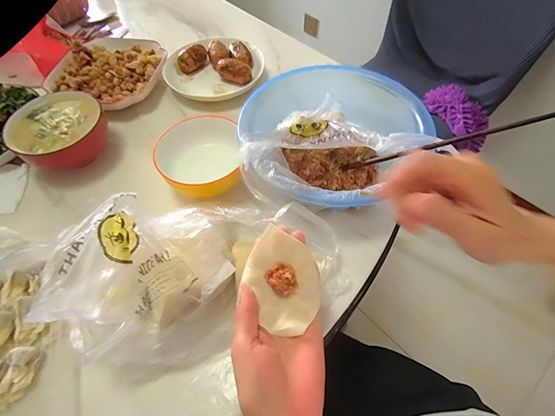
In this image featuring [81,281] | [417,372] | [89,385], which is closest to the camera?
[81,281]

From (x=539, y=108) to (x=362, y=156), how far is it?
1.175 m

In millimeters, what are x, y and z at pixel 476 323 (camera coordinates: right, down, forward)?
(698, 406, 1093)

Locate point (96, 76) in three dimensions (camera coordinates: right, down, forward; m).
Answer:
(-0.305, -0.222, 0.526)

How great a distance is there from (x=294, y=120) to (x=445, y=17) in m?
0.845

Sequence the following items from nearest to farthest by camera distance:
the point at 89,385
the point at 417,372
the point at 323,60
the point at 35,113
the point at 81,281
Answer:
the point at 81,281 → the point at 89,385 → the point at 35,113 → the point at 417,372 → the point at 323,60

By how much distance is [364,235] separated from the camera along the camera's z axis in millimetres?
398

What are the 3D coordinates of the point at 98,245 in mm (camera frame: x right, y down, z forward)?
(-158, 33, 275)

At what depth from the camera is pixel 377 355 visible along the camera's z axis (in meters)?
0.564

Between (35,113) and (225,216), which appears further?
(35,113)

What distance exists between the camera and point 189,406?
0.987 feet

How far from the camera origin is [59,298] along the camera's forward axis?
0.250 metres

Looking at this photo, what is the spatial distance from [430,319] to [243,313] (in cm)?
106.6

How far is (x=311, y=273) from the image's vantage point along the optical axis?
0.950ft

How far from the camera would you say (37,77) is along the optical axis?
55.0 cm

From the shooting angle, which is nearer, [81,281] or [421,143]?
[81,281]

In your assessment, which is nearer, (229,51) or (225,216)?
(225,216)

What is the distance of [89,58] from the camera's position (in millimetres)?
555

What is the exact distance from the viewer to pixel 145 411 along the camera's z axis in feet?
0.990

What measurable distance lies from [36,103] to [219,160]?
0.285 meters

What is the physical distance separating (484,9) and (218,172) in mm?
993

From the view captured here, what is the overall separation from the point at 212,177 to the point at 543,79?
4.183 feet

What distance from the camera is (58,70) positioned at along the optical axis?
0.540 m
